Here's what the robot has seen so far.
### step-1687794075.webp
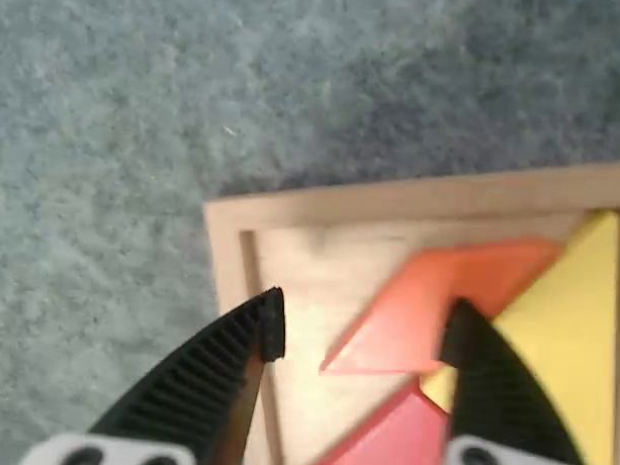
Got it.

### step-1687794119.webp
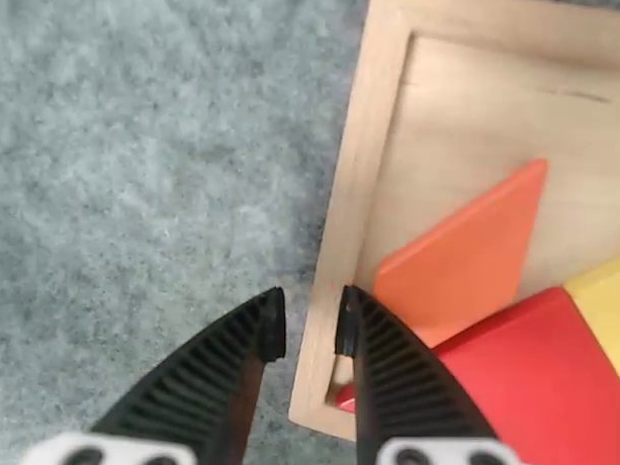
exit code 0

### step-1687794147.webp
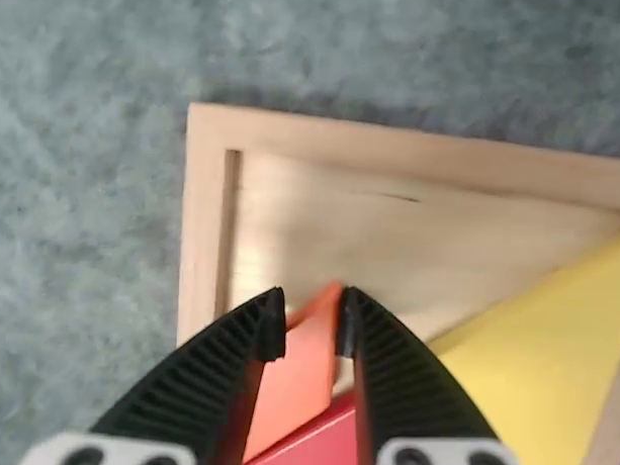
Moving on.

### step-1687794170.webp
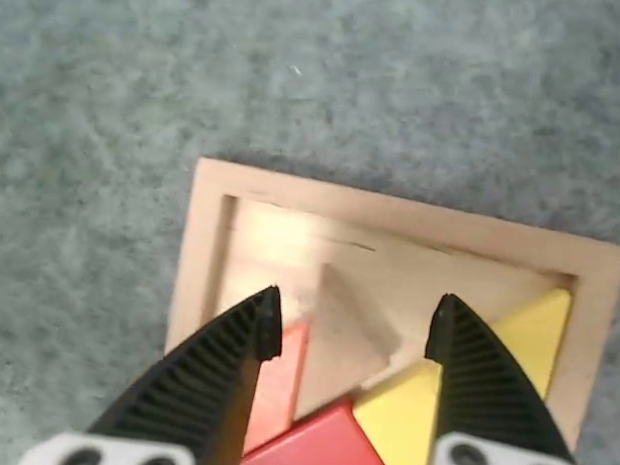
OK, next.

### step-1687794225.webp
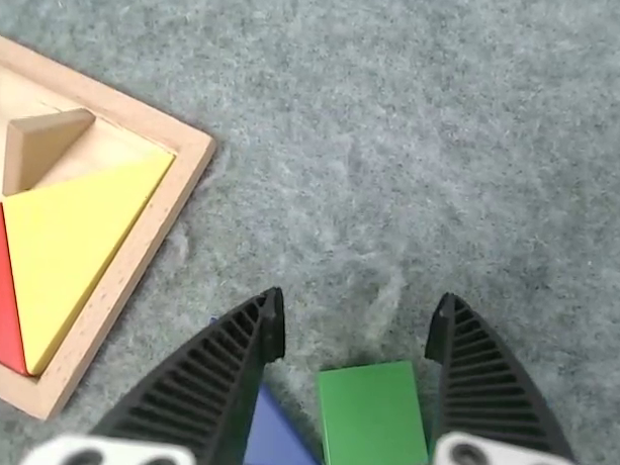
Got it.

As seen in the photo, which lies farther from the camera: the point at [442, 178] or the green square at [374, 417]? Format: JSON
{"value": "point at [442, 178]"}
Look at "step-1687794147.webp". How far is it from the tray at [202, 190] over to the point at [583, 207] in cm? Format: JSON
{"value_cm": 10.2}
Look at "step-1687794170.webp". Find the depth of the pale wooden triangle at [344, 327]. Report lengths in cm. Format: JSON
{"value_cm": 16.0}
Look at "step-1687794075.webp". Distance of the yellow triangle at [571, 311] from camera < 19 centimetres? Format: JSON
{"value": true}
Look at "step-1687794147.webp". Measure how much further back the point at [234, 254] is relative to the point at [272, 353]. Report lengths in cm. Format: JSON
{"value_cm": 2.3}
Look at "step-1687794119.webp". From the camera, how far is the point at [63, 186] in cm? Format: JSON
{"value_cm": 16.2}
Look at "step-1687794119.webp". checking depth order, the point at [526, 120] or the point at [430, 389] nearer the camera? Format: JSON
{"value": "point at [430, 389]"}
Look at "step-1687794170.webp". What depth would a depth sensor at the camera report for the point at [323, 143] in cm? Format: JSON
{"value_cm": 16.0}
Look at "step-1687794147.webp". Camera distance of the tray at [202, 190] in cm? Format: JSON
{"value_cm": 13.1}
